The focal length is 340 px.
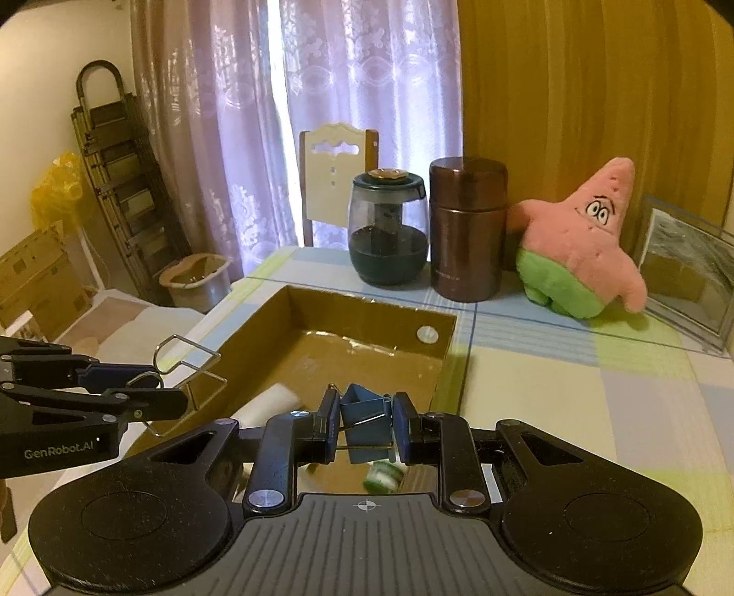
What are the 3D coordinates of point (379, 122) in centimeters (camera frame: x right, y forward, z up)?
(5.6, 123.4, 79.0)

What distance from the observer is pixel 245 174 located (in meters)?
1.519

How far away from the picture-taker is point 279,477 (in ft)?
0.210

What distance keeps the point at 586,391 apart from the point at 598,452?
83mm

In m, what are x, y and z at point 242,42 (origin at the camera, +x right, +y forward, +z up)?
(-0.555, 1.105, 1.243)

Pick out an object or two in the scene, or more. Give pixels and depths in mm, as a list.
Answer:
- checked tablecloth (597,390): 322 mm
- blue binder clip (365,413): 122 mm

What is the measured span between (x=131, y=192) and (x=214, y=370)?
194.9cm

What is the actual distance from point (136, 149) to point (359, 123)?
1.444 meters

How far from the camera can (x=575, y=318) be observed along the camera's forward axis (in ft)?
1.391

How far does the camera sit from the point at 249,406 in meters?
0.312

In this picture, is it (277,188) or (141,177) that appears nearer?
(277,188)

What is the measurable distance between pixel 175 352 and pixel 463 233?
425 mm

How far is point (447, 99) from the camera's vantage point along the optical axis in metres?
1.086

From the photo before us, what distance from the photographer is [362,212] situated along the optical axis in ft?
1.598

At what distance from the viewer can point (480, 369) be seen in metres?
0.373

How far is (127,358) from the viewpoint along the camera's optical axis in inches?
32.16

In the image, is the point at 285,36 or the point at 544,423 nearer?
the point at 544,423

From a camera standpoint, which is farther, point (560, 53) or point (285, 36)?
point (285, 36)
